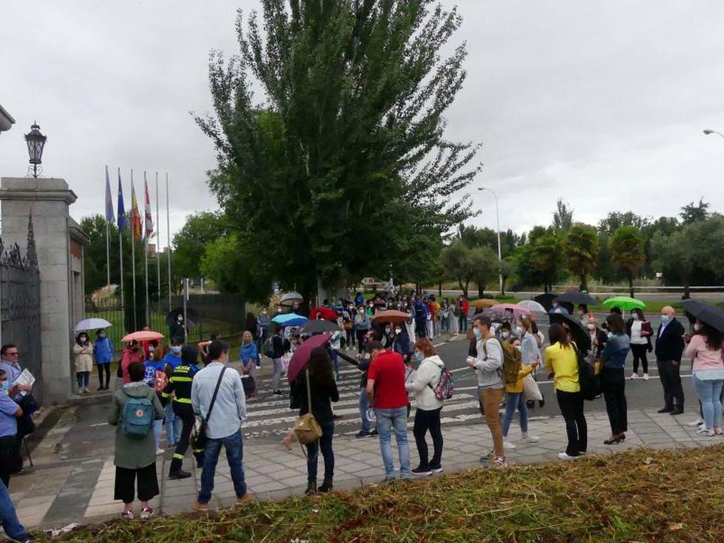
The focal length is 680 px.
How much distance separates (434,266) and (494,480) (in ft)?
69.8

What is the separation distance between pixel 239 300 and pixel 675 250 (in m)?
28.0

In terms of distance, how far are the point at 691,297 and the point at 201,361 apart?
130 feet

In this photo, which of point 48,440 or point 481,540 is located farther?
point 48,440

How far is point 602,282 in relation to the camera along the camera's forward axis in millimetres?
67022

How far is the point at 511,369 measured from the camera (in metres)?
8.30

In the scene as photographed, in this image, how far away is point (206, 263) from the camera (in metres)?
61.1

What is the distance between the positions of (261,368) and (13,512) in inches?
552

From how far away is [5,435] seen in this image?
23.0 feet

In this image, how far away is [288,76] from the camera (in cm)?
2008

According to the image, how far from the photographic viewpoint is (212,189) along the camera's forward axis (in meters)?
48.3

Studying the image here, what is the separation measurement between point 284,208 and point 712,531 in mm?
17292

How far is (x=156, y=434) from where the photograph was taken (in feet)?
28.0

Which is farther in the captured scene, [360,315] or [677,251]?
[677,251]

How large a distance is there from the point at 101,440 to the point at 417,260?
1396cm

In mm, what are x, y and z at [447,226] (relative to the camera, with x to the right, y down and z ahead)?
(2909, -1532, 23005)

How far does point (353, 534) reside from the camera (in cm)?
542

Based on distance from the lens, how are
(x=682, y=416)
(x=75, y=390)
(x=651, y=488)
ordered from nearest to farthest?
(x=651, y=488)
(x=682, y=416)
(x=75, y=390)

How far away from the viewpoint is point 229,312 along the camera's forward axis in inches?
1161

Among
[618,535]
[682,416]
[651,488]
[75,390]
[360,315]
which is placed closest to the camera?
[618,535]

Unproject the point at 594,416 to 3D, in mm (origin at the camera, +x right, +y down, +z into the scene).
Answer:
(3697, 2308, 10760)

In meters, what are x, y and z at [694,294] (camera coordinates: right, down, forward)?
(22.54, 1.58, 45.64)

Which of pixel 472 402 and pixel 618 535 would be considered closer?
pixel 618 535
